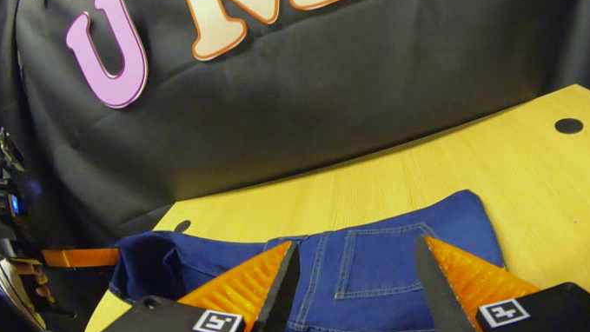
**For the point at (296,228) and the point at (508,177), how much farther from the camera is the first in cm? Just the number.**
16.5

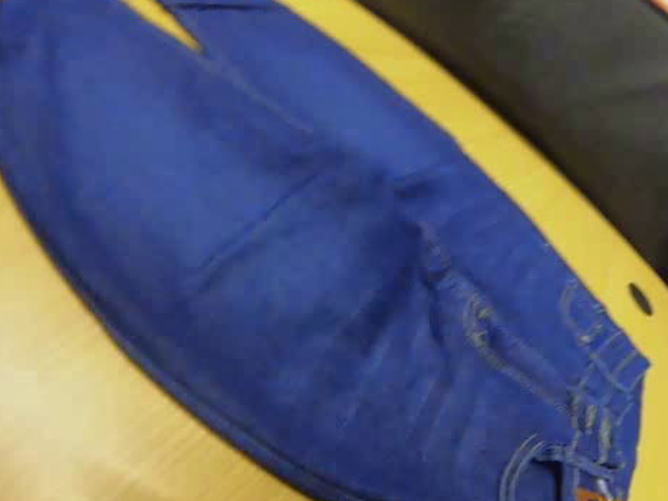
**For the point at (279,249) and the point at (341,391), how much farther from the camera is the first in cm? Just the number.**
3.9

